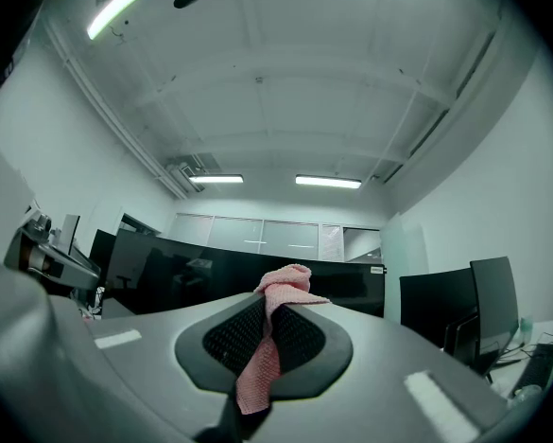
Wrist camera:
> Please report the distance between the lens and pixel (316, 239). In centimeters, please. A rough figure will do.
279cm.
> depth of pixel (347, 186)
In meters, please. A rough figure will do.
2.37m.
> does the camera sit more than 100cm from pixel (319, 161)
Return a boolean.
True
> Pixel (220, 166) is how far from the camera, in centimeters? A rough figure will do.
339cm.
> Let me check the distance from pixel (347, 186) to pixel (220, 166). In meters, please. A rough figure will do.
2.99m.
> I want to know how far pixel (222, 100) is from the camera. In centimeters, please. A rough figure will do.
182cm.
